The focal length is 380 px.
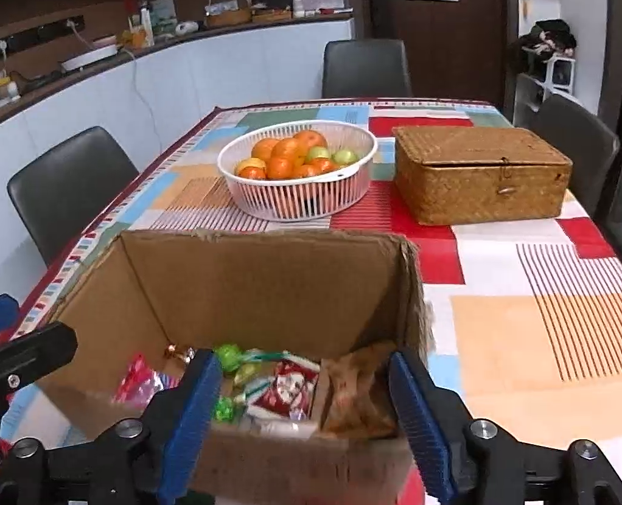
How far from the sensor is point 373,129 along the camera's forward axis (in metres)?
0.820

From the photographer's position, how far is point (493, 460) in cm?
6.1

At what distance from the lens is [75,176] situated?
2.601 ft

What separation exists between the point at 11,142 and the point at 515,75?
2409 millimetres

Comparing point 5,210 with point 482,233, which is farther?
point 5,210

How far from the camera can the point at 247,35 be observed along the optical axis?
1.664 m

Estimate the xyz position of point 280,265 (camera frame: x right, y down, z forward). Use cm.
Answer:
(-2.1, 0.9, 26.3)

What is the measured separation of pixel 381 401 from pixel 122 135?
1443 millimetres

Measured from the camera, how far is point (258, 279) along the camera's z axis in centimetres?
27.5

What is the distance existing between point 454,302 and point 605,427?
0.693 feet

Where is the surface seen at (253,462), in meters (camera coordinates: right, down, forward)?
(-0.027, 0.098, 0.154)

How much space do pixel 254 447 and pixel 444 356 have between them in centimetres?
23.7

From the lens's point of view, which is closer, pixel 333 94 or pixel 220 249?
pixel 220 249

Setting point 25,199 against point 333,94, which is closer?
point 25,199

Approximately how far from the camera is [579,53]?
1378mm

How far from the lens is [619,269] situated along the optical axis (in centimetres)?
37.4

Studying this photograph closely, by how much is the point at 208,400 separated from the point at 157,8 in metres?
2.490

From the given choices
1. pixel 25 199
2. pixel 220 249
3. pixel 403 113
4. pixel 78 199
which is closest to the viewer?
pixel 220 249

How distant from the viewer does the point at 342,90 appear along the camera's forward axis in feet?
4.890

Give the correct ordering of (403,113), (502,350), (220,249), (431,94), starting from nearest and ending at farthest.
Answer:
(220,249) < (502,350) < (403,113) < (431,94)

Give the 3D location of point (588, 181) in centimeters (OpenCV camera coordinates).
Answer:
(48.9, -12.5, 52.1)

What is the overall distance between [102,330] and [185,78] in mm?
1842

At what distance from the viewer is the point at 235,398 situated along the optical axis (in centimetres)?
28.7
